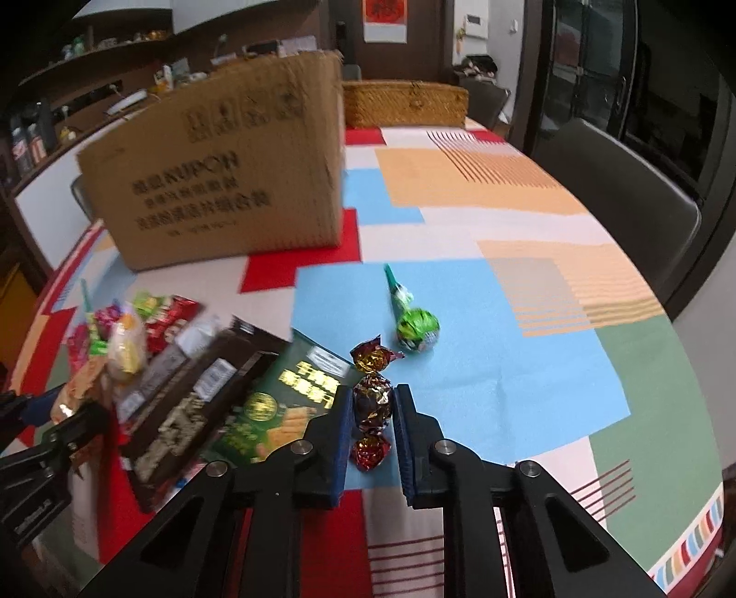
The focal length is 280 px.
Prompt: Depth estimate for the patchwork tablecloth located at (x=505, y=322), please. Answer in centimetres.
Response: The patchwork tablecloth located at (x=505, y=322) sits about 17.8 cm away.

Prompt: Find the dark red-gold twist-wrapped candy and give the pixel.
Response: (x=371, y=405)

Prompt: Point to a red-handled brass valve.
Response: This photo doesn't show any red-handled brass valve.

